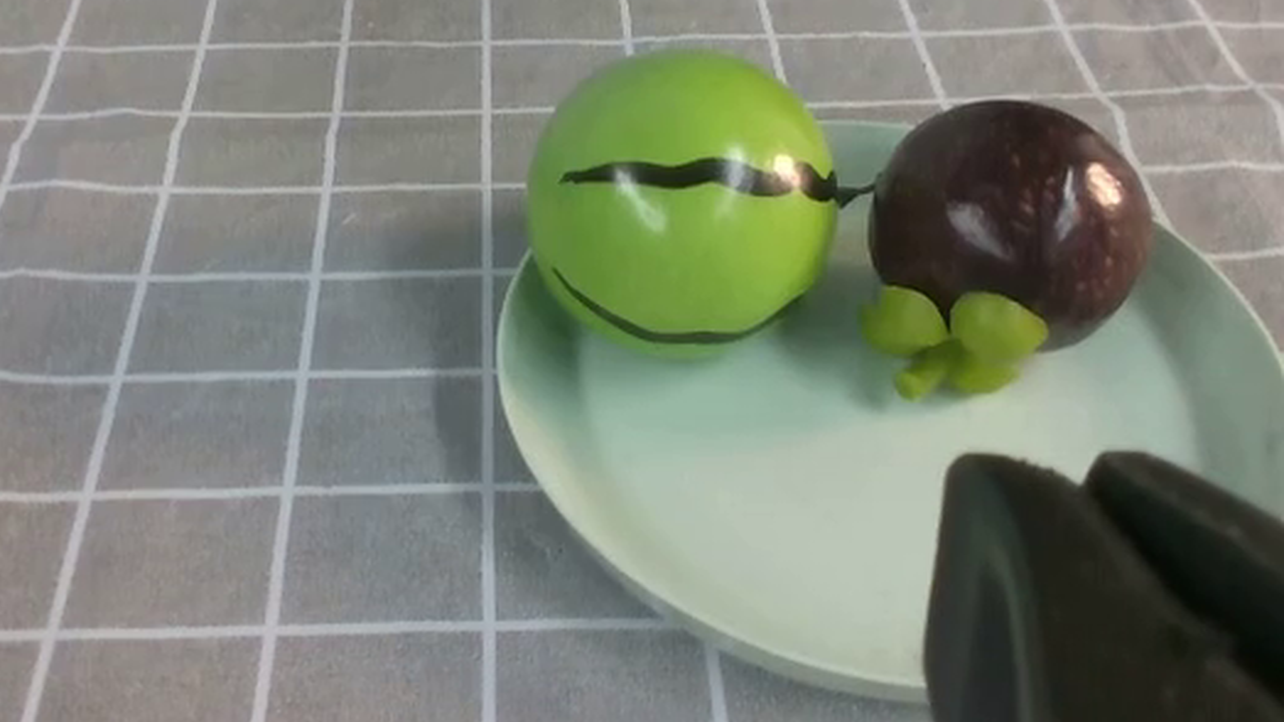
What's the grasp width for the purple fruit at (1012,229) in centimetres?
6.6 centimetres.

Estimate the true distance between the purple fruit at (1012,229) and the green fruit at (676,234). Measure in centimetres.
8.0 centimetres.

